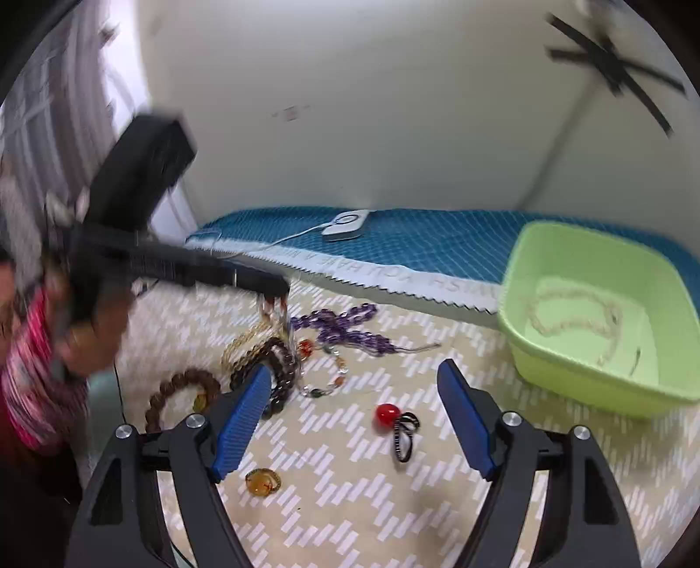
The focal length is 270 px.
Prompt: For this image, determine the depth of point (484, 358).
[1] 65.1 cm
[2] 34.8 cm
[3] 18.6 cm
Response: [3]

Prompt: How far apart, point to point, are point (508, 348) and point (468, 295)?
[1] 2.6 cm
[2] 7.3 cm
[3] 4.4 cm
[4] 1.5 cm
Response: [2]

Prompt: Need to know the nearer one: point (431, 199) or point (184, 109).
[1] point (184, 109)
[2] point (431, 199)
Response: [2]

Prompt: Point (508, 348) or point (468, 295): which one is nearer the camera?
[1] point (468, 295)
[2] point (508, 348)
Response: [2]

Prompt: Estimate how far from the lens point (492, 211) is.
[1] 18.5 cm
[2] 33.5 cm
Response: [2]

